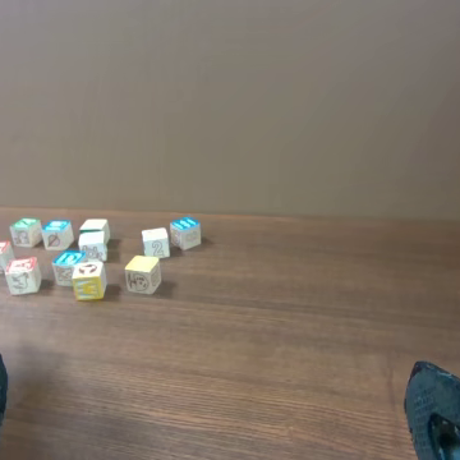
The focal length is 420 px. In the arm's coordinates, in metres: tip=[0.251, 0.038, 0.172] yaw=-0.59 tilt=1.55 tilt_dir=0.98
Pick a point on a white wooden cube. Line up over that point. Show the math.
White wooden cube: pixel (22, 268)
Spot straight below the gripper: below the image
Offset right in the image ≈ -0.214 m
Offset up in the image ≈ 0.326 m
Image right, in the arm's axes = (cos(yaw), sin(yaw)) = (cos(-0.59), sin(-0.59)) = (0.831, -0.556)
Image up, in the arm's axes = (-sin(yaw), cos(yaw)) = (0.556, 0.831)
Move = offset right * image right + offset up * image up = -0.214 * (0.831, -0.556) + 0.326 * (0.556, 0.831) = (0.003, 0.390) m
New position = tip + move = (0.251, 0.038) + (0.003, 0.390) = (0.254, 0.428) m
Distance to move = sqrt(0.003^2 + 0.390^2) = 0.390 m
Lined up already (within 0.02 m)? 0.390 >= 0.02, so no
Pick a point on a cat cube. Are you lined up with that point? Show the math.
Cat cube: pixel (143, 276)
Spot straight below the gripper: below the image
Offset right in the image ≈ -0.076 m
Offset up in the image ≈ 0.311 m
Image right, in the arm's axes = (cos(yaw), sin(yaw)) = (cos(-0.59), sin(-0.59)) = (0.831, -0.556)
Image up, in the arm's axes = (-sin(yaw), cos(yaw)) = (0.556, 0.831)
Move = offset right * image right + offset up * image up = -0.076 * (0.831, -0.556) + 0.311 * (0.556, 0.831) = (0.110, 0.301) m
New position = tip + move = (0.251, 0.038) + (0.110, 0.301) = (0.361, 0.339) m
Distance to move = sqrt(0.110^2 + 0.301^2) = 0.320 m
Lined up (within 0.02 m)? 0.320 >= 0.02, so no
